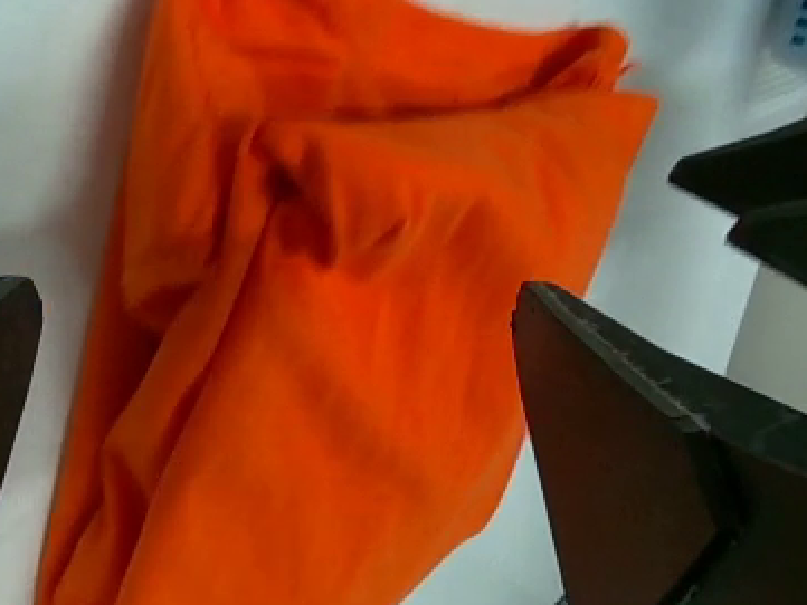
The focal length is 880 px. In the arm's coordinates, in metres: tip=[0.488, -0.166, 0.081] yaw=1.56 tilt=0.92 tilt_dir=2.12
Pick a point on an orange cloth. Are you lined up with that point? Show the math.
Orange cloth: at (356, 164)
Where the gripper would land if lowered vertically: (53, 188)
Offset right in the image ~ 0.048 m
Offset up in the image ~ 0.004 m
Image right, in the arm's axes = (cos(yaw), sin(yaw)) = (cos(1.56), sin(1.56)) = (0.011, 1.000)
Image up, in the arm's axes = (-sin(yaw), cos(yaw)) = (-1.000, 0.011)
Move = offset right * image right + offset up * image up = 0.048 * (0.011, 1.000) + 0.004 * (-1.000, 0.011) = (-0.003, 0.048) m
Goal = tip + move = (0.488, -0.166) + (-0.003, 0.048) = (0.485, -0.118) m
Length of the move = sqrt((-0.003)**2 + 0.048**2) = 0.048 m
Lined up (within 0.02 m)? 0.048 >= 0.02, so no
